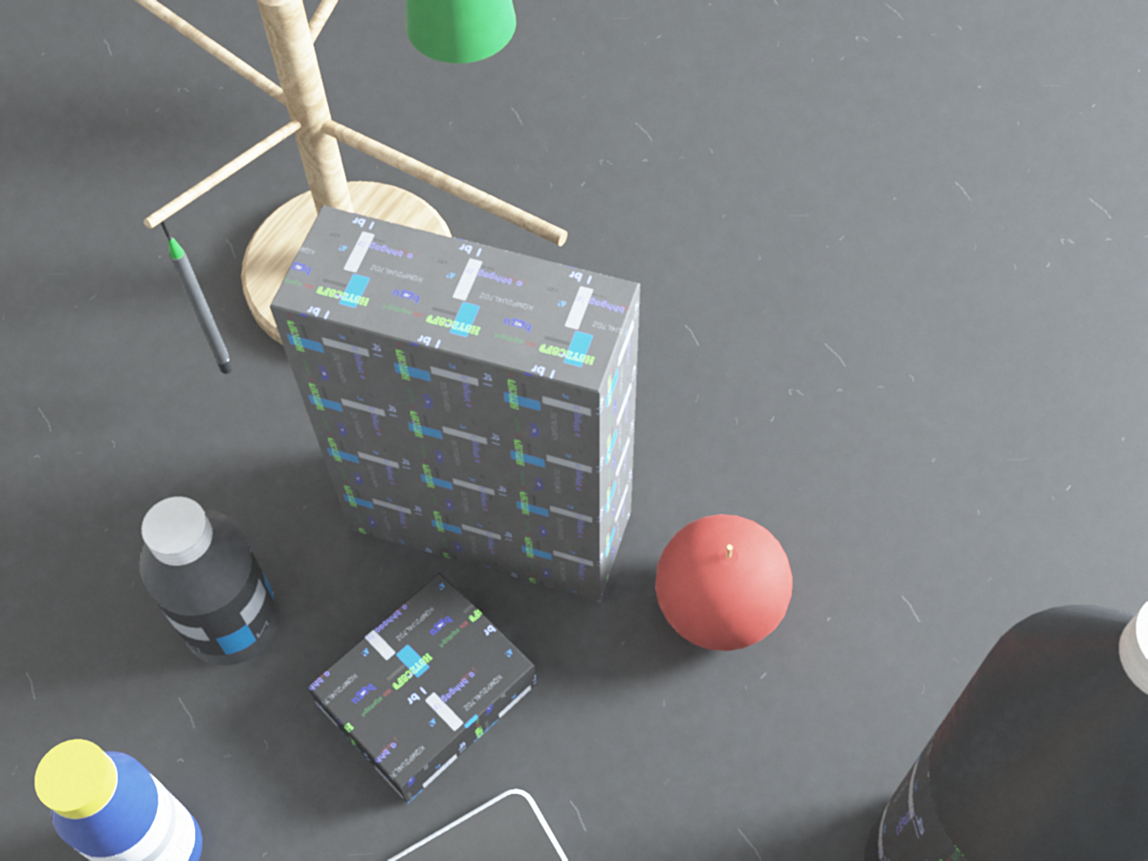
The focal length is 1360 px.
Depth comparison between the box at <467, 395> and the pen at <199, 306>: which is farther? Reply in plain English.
The more distant is the pen.
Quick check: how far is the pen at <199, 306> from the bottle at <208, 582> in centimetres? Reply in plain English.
My estimate is 15.6 cm.
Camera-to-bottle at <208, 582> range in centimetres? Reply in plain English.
65.9 cm, roughly.
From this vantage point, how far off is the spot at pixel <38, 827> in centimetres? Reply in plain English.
Estimated at 69.0 cm.
